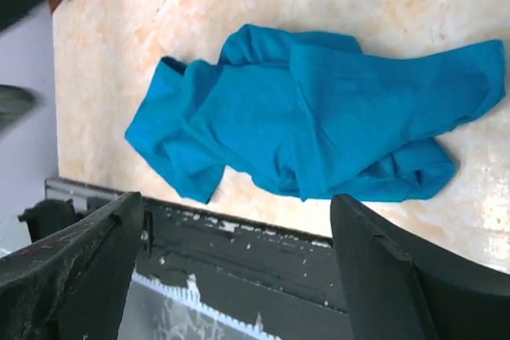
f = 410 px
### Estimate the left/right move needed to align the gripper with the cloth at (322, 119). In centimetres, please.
6.7 centimetres right

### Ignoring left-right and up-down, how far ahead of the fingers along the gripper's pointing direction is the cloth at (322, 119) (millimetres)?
151 millimetres

